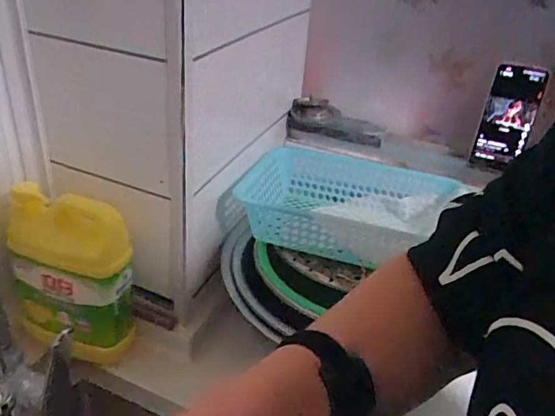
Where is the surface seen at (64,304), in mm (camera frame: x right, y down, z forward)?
(-254, 115, 575)

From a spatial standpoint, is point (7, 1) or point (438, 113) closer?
point (7, 1)

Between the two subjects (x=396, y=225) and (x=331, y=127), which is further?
(x=331, y=127)

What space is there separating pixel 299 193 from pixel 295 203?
2.7cm

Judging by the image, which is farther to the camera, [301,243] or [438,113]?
[438,113]

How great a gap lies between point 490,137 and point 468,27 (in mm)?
165

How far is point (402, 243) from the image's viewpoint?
0.574m

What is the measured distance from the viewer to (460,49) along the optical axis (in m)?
0.706

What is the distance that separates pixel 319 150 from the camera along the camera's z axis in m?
0.797

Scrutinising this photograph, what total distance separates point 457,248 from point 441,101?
48.7 cm

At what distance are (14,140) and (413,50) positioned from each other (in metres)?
0.581

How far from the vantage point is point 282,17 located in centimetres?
67.6

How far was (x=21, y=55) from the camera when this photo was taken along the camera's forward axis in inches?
21.29

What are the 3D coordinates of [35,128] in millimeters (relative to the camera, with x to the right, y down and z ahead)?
(-292, -95, 581)

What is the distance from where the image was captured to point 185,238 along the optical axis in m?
0.612

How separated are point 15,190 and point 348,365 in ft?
1.386

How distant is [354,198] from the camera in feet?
2.442

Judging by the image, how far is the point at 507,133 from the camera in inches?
28.72

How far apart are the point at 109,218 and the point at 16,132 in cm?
15.1

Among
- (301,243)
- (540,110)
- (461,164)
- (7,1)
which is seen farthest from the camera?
(461,164)

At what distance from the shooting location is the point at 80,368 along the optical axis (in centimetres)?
58.0

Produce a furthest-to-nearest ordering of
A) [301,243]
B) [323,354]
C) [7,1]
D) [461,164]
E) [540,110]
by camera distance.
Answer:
[461,164], [540,110], [301,243], [7,1], [323,354]

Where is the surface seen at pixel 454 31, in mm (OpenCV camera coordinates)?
(245, -244, 682)
